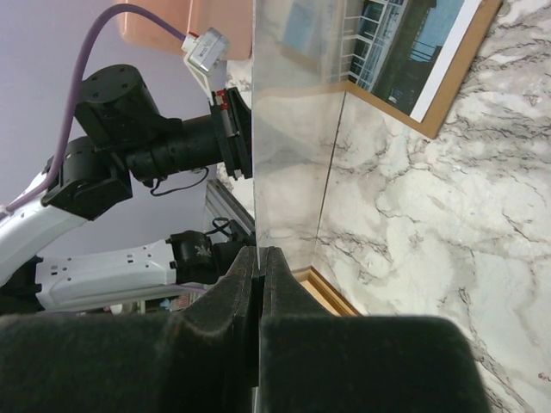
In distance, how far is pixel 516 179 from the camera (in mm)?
232

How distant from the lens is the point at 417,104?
0.973ft

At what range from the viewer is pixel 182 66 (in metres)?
0.732

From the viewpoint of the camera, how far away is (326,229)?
430 millimetres

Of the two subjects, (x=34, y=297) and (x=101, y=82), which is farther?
(x=34, y=297)

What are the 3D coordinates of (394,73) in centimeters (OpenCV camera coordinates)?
(11.0, -12.7, 31.6)

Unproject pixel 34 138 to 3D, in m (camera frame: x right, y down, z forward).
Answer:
(-0.490, -0.140, 0.672)

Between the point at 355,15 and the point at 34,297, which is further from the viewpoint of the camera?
the point at 34,297

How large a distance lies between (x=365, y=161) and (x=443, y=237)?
118 mm

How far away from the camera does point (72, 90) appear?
0.992ft

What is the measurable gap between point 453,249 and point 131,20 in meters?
0.524

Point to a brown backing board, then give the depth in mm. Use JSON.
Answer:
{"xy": [448, 77], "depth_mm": 269}

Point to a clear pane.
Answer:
(294,155)

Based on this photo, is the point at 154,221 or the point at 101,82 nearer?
the point at 101,82

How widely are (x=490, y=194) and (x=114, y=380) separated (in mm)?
279

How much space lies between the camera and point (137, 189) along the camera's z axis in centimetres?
80.9

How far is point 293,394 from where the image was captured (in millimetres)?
29

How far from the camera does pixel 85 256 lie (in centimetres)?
52.0

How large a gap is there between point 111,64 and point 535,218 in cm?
74.2
